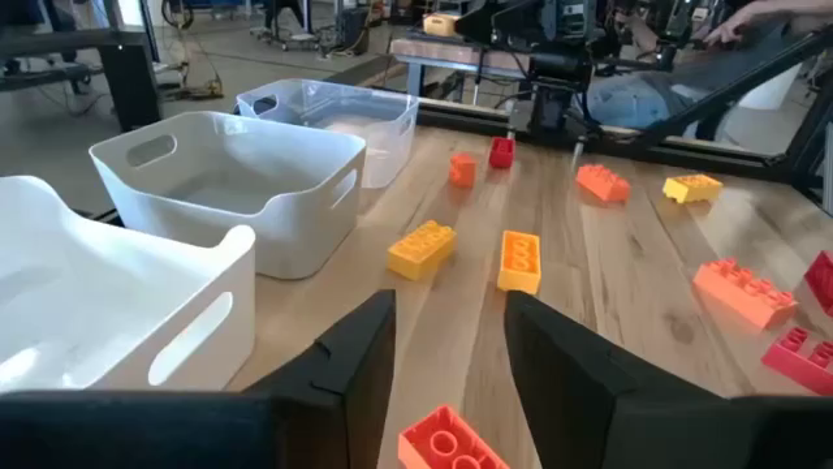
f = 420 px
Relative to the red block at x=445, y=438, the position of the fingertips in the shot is higher.
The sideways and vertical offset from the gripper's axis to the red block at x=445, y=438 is 0.2 cm right and 10.6 cm down.
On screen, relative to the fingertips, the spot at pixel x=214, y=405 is lower.
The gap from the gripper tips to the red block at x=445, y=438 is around 12.4 cm.
